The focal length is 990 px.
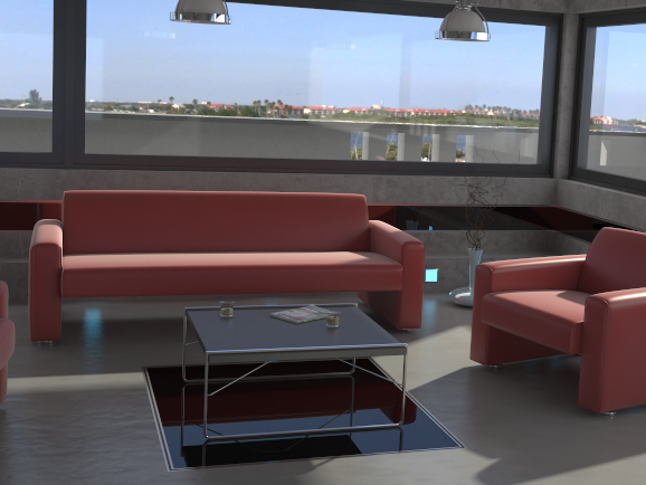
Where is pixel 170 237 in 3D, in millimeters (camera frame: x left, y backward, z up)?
(1086, -7228, 40)

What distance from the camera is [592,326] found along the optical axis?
5.27 m

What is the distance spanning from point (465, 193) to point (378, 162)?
2.74 ft

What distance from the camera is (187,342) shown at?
6629 mm

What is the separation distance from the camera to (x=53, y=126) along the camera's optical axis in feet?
25.8

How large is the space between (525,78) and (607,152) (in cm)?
104

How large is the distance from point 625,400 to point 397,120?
3896 millimetres

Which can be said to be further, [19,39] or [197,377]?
[19,39]

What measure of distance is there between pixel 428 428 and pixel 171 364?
1776mm

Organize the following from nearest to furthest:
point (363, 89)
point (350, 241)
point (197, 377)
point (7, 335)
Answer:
point (7, 335), point (197, 377), point (350, 241), point (363, 89)

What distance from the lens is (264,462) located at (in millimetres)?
4627

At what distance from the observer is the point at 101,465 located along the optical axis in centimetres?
455

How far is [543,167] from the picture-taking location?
8929 mm

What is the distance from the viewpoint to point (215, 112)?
26.9 ft

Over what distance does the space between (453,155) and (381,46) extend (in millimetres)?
1171

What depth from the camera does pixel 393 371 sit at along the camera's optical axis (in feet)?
20.0

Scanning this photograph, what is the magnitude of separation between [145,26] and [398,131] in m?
2.28

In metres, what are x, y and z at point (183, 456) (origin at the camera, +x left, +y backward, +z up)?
(0.63, -4.68, -0.98)

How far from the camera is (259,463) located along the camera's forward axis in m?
4.62

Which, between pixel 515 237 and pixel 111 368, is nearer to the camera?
pixel 111 368

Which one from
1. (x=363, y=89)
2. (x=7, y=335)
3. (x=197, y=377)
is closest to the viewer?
(x=7, y=335)

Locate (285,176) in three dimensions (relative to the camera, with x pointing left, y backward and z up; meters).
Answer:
(0.31, -8.26, 0.55)

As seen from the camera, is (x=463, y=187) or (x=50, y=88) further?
(x=463, y=187)
